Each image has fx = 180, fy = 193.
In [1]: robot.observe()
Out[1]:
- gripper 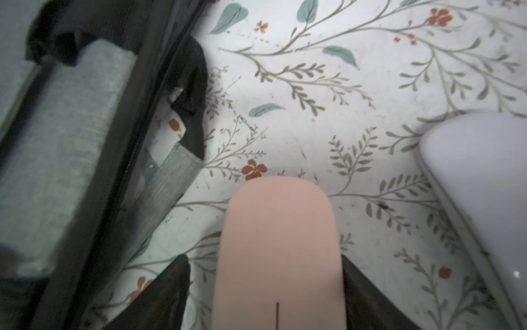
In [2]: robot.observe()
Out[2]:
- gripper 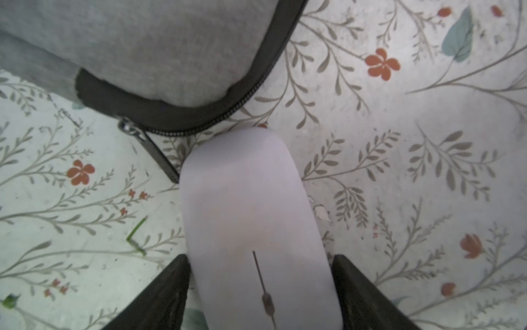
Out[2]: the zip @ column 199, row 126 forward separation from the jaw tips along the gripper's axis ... 1.2 cm
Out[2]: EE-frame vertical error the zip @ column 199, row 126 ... 6.6 cm up
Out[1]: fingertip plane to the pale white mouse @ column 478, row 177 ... 1.8 cm
